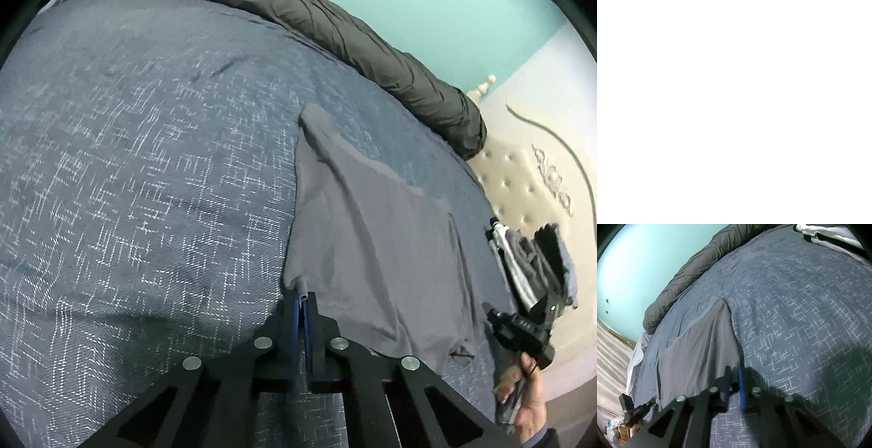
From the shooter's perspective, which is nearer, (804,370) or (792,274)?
(804,370)

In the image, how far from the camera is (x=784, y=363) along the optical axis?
9.7 centimetres

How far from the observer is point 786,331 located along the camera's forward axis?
0.112 m

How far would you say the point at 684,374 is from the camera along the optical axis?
0.199 metres

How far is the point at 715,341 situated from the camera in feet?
0.599

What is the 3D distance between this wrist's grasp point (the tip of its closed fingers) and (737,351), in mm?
29

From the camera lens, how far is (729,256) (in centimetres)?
51.2

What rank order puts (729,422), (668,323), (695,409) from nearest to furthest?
1. (695,409)
2. (729,422)
3. (668,323)

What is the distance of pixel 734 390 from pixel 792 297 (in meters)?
0.147

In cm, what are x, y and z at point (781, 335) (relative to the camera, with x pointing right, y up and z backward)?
(5.5, 0.7, -11.5)

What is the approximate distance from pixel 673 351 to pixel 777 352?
29.4cm

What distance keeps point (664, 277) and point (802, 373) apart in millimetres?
1353

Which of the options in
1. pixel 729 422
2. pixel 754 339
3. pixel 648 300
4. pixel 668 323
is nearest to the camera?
pixel 729 422

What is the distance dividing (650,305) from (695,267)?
2.530ft

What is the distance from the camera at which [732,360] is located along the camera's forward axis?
143 millimetres

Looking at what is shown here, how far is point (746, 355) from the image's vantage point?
13.6cm

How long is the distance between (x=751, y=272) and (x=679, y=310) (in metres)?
0.490

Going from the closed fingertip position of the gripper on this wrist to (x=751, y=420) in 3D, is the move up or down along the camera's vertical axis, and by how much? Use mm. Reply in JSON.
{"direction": "down", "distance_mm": 45}

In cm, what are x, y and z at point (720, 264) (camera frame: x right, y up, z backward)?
(-8.1, 47.6, -51.6)

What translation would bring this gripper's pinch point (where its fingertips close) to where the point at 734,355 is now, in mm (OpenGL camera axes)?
(0, 18, -16)

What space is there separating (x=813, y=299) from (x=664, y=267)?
51.36 inches

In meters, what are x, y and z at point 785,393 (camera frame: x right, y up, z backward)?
(0.048, -0.047, -0.081)

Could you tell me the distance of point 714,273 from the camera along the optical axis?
47.1cm

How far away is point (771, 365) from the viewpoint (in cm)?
10.6

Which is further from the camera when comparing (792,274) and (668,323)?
(668,323)

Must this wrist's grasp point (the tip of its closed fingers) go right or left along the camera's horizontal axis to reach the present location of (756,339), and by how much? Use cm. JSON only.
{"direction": "right", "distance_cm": 2.9}
